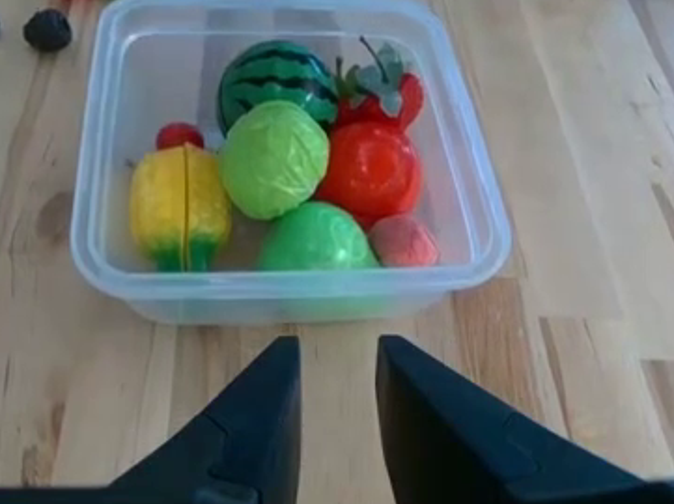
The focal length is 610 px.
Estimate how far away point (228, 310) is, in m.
0.266
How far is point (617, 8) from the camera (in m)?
0.462
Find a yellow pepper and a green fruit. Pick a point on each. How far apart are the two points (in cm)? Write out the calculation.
Yellow pepper: at (180, 211), depth ≈ 26.7 cm
Green fruit: at (275, 144), depth ≈ 25.6 cm
Difference in the image plane ≈ 5.0 cm
Depth difference = 26.7 − 25.6 = 1.1 cm
Straight-line distance = √(difference in the image plane² + depth difference²) = √(5.0² + 1.1²) = 5.1 cm
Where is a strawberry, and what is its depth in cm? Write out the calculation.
Position in the image: (379, 88)
Opposite edges: (337, 81), (421, 86)
Apparent size = √((421 − 337)² + (86 − 81)²) = 84 px
True size ≈ 4.3 cm
Depth = focal length × true size / apparent size = 610 × 4.3 / 84 = 31.2 cm
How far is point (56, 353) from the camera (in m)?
0.272
